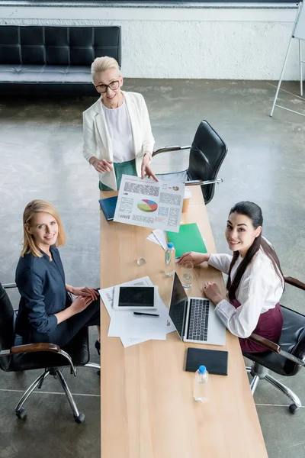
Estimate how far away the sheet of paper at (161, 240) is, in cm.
297.1
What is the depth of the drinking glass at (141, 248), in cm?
288.4
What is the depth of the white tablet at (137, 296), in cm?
253.7
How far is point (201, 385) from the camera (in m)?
2.104
